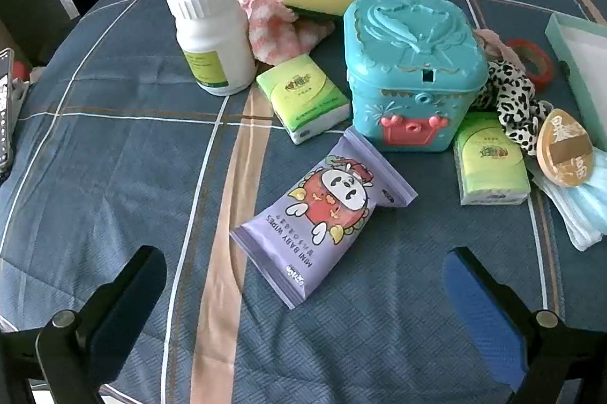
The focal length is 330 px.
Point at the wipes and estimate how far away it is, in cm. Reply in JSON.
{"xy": [321, 216], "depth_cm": 18.5}
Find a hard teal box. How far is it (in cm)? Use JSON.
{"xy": [410, 66], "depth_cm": 15.6}
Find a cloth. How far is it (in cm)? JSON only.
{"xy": [277, 24], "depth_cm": 24.7}
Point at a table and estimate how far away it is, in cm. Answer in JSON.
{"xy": [89, 162], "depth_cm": 24.8}
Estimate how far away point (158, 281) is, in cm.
9.5
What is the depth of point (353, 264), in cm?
18.5
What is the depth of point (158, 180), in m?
0.233
